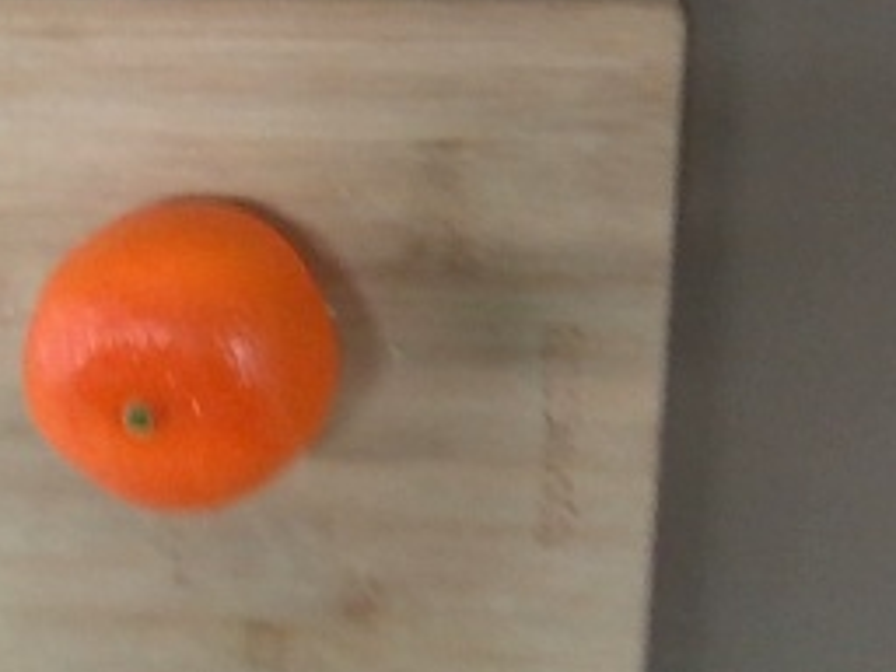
<question>Judging by true size rather than image size, which is smaller: the orange seen at (183, 351) or the cutting board seen at (425, 603)?</question>
<answer>orange</answer>
<question>Camera stays still; the orange seen at (183, 351) moves. Right or left to be horizontally centred?</question>
<answer>right</answer>
<question>Imagine sliding the cutting board seen at (425, 603) to where the orange seen at (183, 351) is: how far left/right, up/down and forward/back does it go, by the camera's axes? I need it in metres. Use signs: + is right and down and forward.</question>
<answer>-0.059, -0.082, -0.084</answer>
